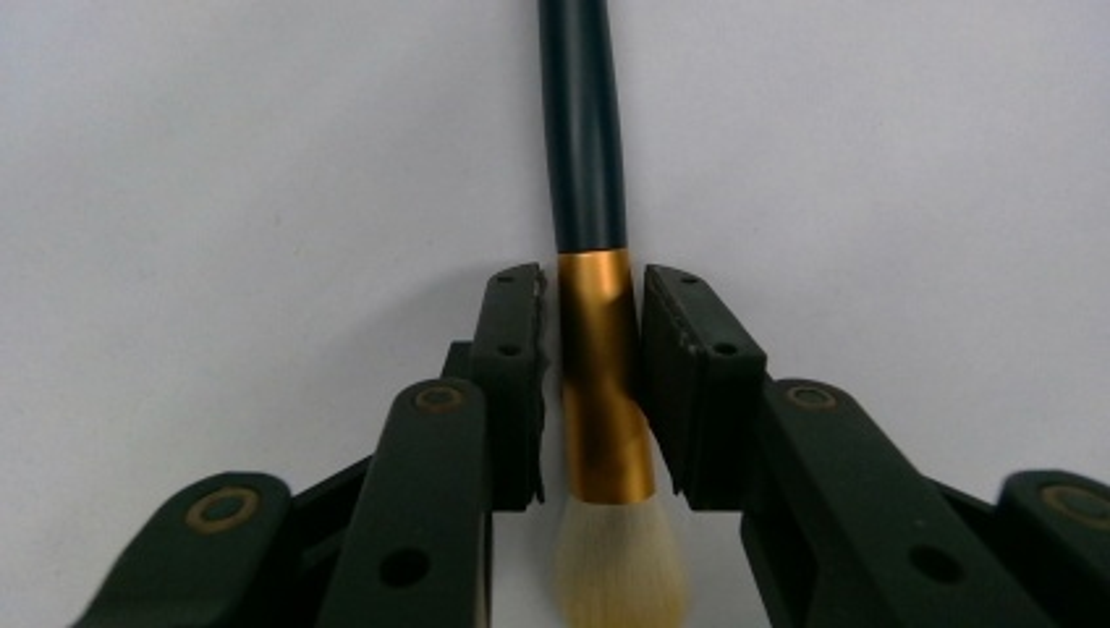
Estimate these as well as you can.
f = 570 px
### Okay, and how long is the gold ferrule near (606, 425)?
4.2 centimeters.

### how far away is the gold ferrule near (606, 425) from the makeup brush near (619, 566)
Approximately 2.4 centimeters.

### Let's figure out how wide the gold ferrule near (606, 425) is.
I'd estimate 1.2 centimeters.

